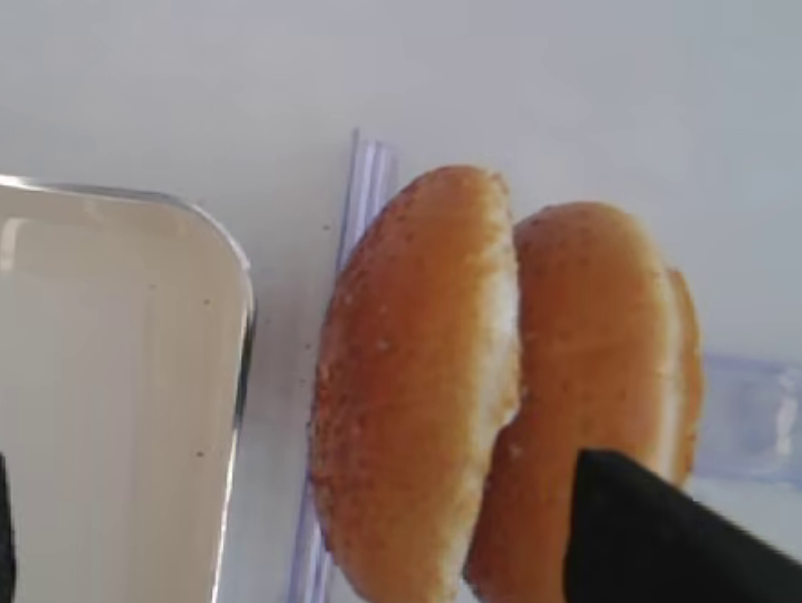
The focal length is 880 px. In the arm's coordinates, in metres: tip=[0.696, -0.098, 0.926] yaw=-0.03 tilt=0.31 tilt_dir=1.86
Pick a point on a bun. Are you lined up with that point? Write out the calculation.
Bun: at (418, 373)
Where the gripper would land: (312, 438)
Error right in the picture ~ 0.019 m
Error up in the picture ~ 0.016 m
Picture right, in the arm's axes = (cos(yaw), sin(yaw)) = (cos(-0.03), sin(-0.03)) = (1.000, -0.030)
Picture up, in the arm's axes = (-sin(yaw), cos(yaw)) = (0.030, 1.000)
Move = error right * picture right + error up * picture up = 0.019 * (1.000, -0.030) + 0.016 * (0.030, 1.000) = (0.019, 0.015) m
Goal = tip + move = (0.696, -0.098) + (0.019, 0.015) = (0.715, -0.083) m
Distance to move = sqrt(0.019**2 + 0.015**2) = 0.024 m
Lined up (within 0.02 m)? 0.024 >= 0.02, so no
